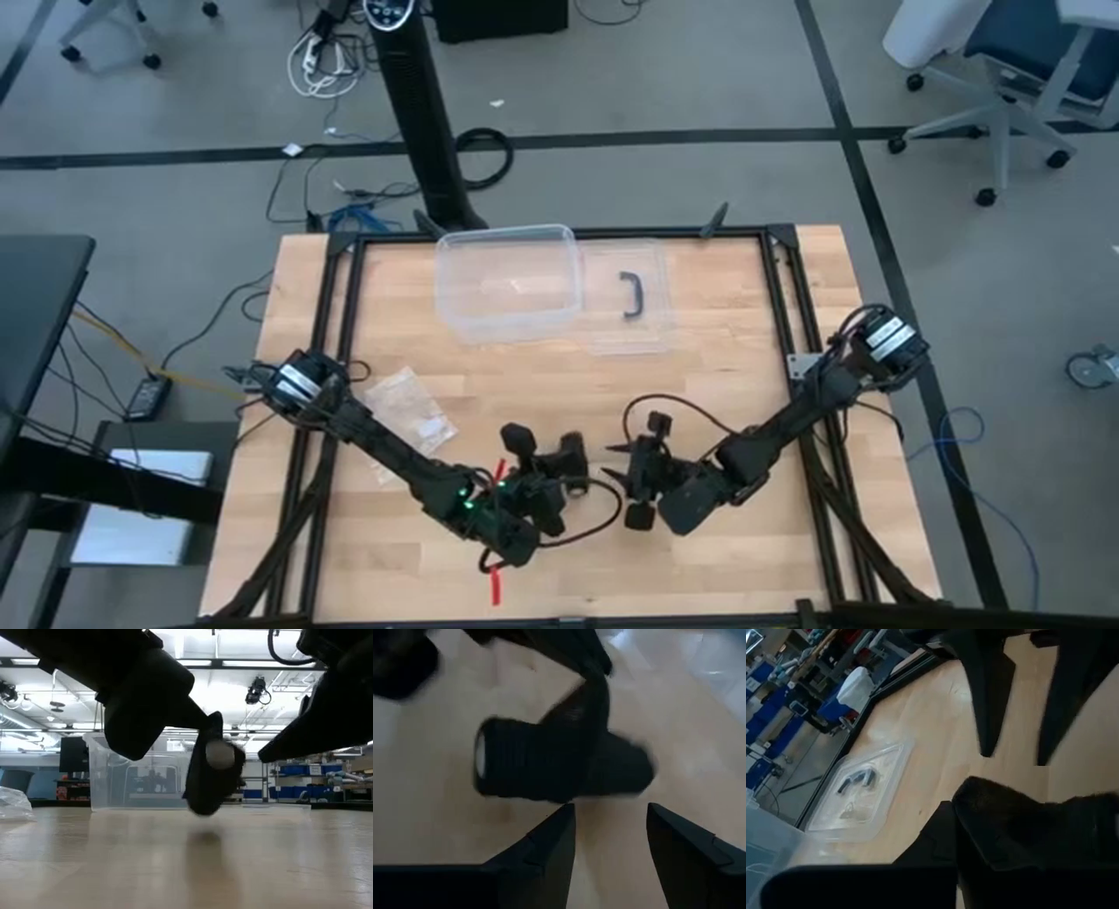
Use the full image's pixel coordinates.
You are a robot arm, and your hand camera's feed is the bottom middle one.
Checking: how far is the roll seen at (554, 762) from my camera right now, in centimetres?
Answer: 12.4 cm
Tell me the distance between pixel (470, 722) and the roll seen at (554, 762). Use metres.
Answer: 0.137 m
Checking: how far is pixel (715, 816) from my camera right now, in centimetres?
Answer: 19.8 cm
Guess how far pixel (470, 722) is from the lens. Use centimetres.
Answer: 23.2 cm
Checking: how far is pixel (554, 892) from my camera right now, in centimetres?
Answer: 7.1 cm
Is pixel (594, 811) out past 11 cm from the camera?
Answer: Yes
